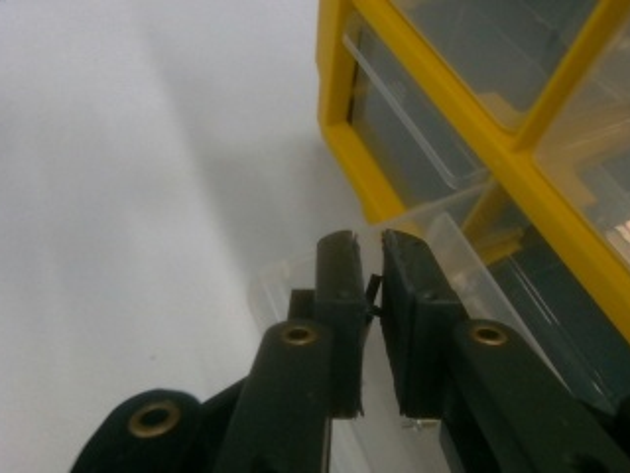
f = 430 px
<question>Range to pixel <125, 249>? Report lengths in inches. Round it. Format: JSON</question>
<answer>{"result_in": 10}</answer>
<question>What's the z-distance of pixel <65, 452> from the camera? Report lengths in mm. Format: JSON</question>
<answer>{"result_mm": 203}</answer>
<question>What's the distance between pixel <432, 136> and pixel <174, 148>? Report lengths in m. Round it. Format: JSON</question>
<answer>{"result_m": 0.19}</answer>
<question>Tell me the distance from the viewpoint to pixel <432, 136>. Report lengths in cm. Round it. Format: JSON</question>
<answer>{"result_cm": 19}</answer>
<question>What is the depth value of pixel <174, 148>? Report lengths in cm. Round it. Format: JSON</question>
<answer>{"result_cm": 30}</answer>
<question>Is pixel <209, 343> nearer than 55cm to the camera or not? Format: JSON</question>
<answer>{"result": true}</answer>
